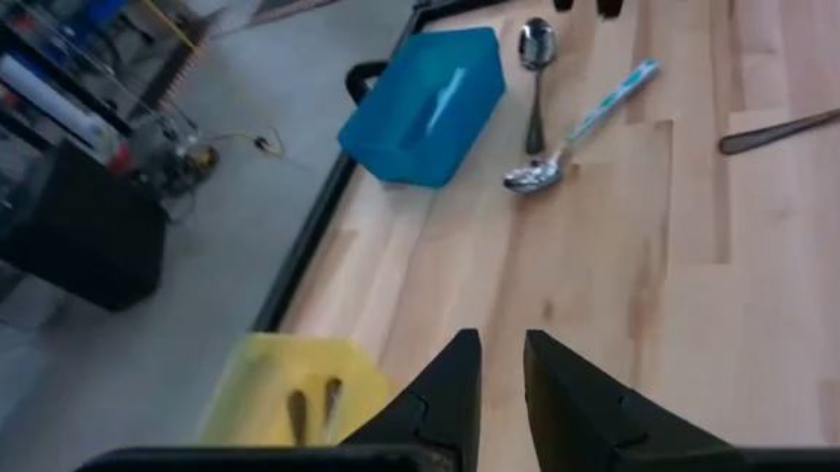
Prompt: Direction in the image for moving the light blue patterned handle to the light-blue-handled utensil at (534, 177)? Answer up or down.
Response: Down.

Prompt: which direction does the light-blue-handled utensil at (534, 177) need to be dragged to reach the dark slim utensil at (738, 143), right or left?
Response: Right.

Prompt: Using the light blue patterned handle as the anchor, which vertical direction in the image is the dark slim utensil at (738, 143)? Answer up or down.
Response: Down.

